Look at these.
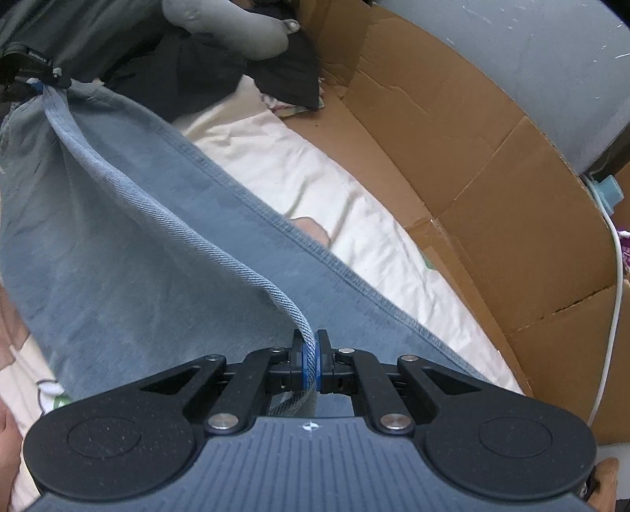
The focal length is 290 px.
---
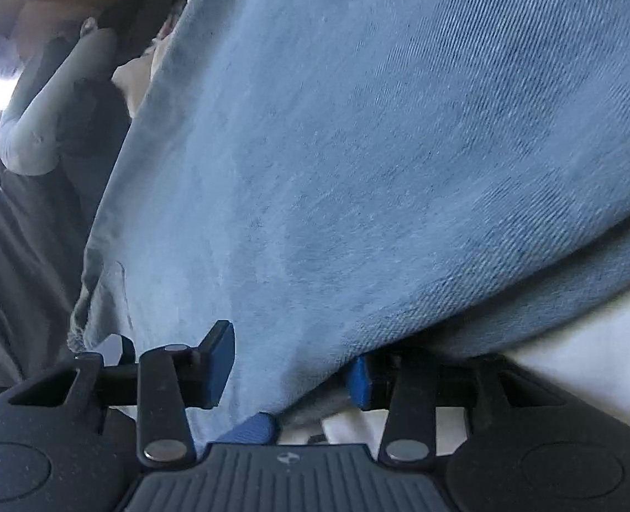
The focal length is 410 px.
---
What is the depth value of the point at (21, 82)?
It's about 529mm away.
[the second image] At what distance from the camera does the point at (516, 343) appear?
Close to 94mm.
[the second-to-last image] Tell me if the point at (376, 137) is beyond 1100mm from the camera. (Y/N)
N
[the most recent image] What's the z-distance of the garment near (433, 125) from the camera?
Somewhere near 117mm.
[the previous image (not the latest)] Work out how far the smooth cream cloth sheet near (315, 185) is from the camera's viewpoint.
The camera is 369mm from the smooth cream cloth sheet near (315, 185).
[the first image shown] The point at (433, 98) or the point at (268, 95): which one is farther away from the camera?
Probably the point at (268, 95).
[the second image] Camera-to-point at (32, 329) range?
Close to 553mm.
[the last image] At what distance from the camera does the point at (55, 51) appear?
It's about 522mm away.
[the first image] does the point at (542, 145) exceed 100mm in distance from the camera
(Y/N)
Y
